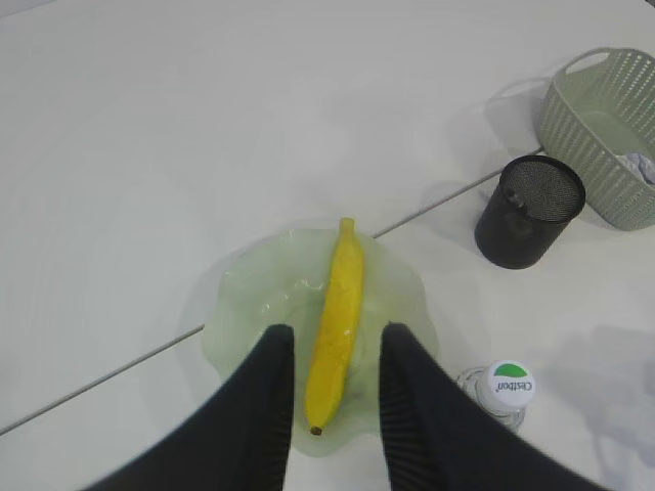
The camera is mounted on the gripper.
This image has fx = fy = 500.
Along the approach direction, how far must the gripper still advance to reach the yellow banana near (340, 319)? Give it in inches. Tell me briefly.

13.0 in or so.

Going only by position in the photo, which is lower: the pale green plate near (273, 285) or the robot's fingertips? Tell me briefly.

The robot's fingertips are lower in the photo.

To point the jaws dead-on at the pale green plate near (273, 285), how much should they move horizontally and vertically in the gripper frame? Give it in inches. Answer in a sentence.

To line the gripper up with the pale green plate near (273, 285) in its own frame, it should move 2.5 in to the left and 6.9 in down.

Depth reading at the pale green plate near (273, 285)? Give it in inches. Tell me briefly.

21.0 in.

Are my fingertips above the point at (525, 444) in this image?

Yes.

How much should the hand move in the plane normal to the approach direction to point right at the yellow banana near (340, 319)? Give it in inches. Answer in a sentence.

The in-plane displacement from the gripper axis to the yellow banana near (340, 319) amounts to 0.3 in to the right and 7.5 in down.

